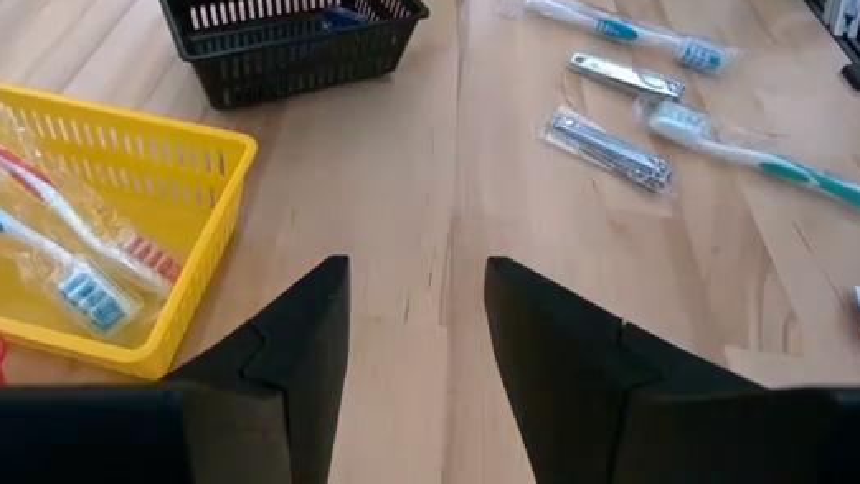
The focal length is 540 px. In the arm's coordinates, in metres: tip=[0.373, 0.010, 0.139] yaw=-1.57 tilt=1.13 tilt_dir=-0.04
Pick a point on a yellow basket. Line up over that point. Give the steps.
Yellow basket: pixel (55, 235)
Going straight down, the gripper lands: below the image
Error right in the image ≈ -0.144 m
Error up in the image ≈ 0.088 m
Image right, in the arm's axes = (cos(yaw), sin(yaw)) = (cos(-1.57), sin(-1.57)) = (0.001, -1.000)
Image up, in the arm's axes = (-sin(yaw), cos(yaw)) = (1.000, 0.001)
Move = error right * image right + error up * image up = -0.144 * (0.001, -1.000) + 0.088 * (1.000, 0.001) = (0.088, 0.144) m
New position = tip + move = (0.373, 0.010) + (0.088, 0.144) = (0.461, 0.154) m
Length of the move = sqrt(0.088^2 + 0.144^2) = 0.169 m
Lined up already (within 0.02 m)? 0.169 >= 0.02, so no
